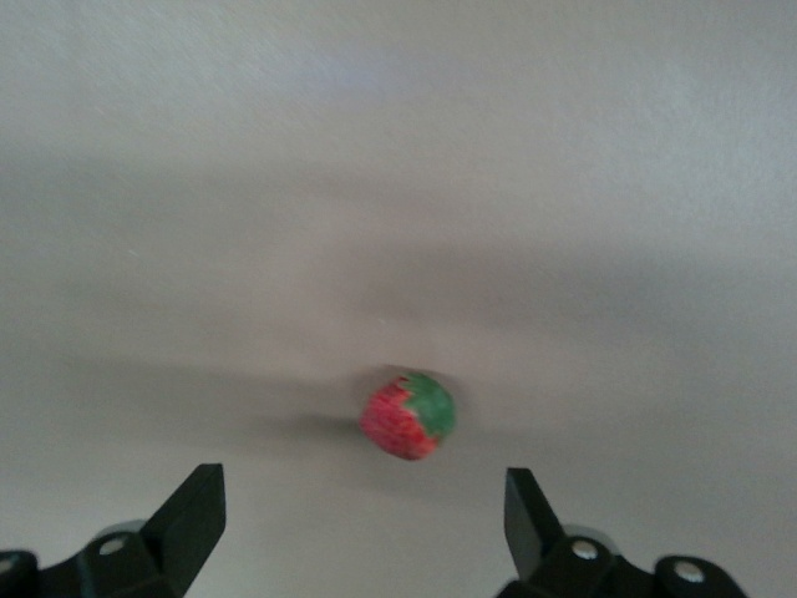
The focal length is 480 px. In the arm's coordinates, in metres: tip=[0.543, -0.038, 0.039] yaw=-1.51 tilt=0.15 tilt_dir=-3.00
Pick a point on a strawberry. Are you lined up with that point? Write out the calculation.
Strawberry: pixel (407, 417)
Spot straight below the gripper: (372, 439)
Gap right in the image: about 0.014 m
Gap up in the image: about 0.010 m
Image right, in the arm's axes = (cos(yaw), sin(yaw)) = (cos(-1.51), sin(-1.51)) = (0.061, -0.998)
Image up, in the arm's axes = (-sin(yaw), cos(yaw)) = (0.998, 0.061)
Move = gap right * image right + gap up * image up = 0.014 * (0.061, -0.998) + 0.010 * (0.998, 0.061) = (0.011, -0.013) m
Goal = tip + move = (0.543, -0.038) + (0.011, -0.013) = (0.554, -0.051) m
Length of the move = sqrt(0.011^2 + (-0.013)^2) = 0.017 m
Lined up (within 0.02 m)? 0.017 < 0.02, so yes
